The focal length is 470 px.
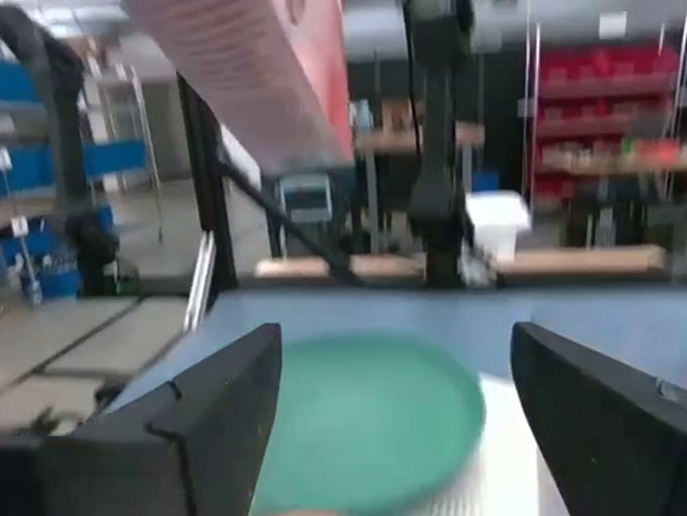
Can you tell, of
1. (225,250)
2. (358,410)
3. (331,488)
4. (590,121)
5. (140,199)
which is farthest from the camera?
(140,199)

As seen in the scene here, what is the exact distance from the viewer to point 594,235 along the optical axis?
2.727 meters

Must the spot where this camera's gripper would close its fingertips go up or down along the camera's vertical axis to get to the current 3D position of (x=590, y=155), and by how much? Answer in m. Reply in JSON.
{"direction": "up", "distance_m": 0.698}

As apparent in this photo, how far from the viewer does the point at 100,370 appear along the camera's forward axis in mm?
2343

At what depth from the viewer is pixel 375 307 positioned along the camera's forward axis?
0.672 meters

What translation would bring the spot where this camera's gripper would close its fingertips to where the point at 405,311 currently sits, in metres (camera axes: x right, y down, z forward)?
(0.078, 0.059, 0.548)

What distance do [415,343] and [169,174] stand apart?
516.7 cm

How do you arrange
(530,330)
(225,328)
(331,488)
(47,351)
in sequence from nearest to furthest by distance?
(530,330) → (331,488) → (225,328) → (47,351)

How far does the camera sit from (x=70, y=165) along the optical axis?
732mm

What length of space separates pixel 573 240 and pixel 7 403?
3250mm

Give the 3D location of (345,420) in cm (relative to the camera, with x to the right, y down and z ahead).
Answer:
(0.2, 15.0, 41.8)

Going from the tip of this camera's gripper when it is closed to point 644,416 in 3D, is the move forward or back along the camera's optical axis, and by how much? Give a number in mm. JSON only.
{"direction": "back", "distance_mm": 47}

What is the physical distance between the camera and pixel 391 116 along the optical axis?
10.077ft

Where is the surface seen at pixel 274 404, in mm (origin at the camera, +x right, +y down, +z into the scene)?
(-15, 31, 96)

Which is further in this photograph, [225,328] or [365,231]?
[365,231]

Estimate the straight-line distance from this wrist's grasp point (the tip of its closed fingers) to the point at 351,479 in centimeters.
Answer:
28.3

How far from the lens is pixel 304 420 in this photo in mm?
422

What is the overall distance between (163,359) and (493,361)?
15.61 inches

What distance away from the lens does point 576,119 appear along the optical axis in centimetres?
378.9

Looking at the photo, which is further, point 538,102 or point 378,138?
point 538,102

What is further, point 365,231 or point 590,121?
point 590,121

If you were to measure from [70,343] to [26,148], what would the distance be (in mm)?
1597

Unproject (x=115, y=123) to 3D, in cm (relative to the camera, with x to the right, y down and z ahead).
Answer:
(-220.0, -128.9, 439.1)

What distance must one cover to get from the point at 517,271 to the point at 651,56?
411.2 cm

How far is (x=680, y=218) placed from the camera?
8.434 ft

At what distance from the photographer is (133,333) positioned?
2.753m
